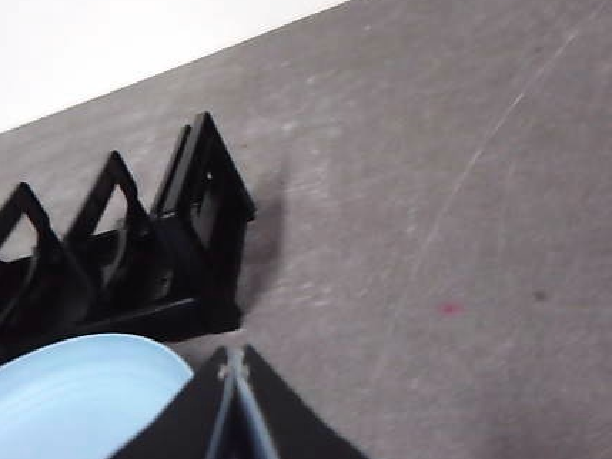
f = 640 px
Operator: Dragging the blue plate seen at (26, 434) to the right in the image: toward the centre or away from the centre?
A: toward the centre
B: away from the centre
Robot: A: toward the centre
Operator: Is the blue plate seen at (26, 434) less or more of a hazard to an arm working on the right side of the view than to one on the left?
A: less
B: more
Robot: A: less
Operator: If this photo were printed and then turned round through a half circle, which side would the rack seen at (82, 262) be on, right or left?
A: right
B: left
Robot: A: right
